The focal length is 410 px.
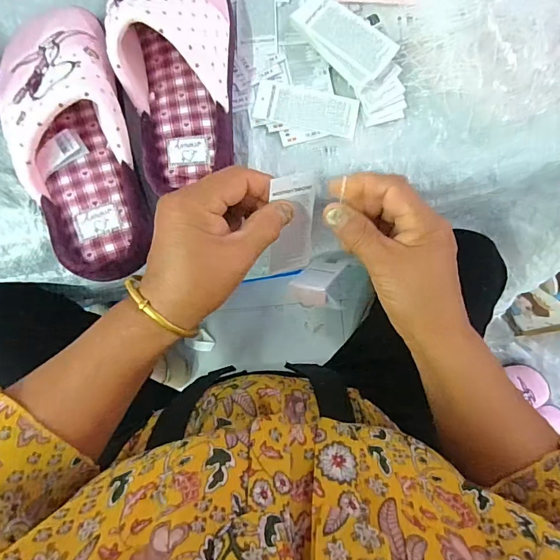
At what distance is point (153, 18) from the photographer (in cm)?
30.3

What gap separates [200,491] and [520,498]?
0.738 ft

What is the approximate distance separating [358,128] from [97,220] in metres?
0.242

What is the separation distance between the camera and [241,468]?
0.786 feet

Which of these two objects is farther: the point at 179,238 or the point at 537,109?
the point at 537,109

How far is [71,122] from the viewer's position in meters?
0.356

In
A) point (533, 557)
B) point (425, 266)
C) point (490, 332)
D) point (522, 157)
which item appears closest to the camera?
point (533, 557)

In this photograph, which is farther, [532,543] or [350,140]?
[350,140]

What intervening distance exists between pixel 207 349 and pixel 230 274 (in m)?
0.632

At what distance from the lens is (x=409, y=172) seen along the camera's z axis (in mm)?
367

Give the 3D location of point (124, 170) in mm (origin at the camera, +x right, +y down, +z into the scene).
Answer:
(-128, -92, 348)

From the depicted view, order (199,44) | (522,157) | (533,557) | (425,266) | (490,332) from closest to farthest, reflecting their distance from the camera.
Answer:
(533,557) → (425,266) → (199,44) → (522,157) → (490,332)

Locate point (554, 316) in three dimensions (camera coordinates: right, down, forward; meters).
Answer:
(0.491, 0.063, 0.683)

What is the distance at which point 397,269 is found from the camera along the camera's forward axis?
269 millimetres

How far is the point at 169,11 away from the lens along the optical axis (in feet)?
1.017

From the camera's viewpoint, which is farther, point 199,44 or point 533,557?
point 199,44

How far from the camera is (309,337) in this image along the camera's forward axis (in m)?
0.876

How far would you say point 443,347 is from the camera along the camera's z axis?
27.4 centimetres

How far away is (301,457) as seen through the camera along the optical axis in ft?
0.851

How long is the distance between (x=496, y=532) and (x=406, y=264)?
158 mm

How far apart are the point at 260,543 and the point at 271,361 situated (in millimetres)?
701

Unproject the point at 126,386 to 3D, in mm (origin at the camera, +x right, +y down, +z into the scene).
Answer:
(-102, 71, 286)

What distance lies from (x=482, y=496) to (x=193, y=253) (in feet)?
0.751
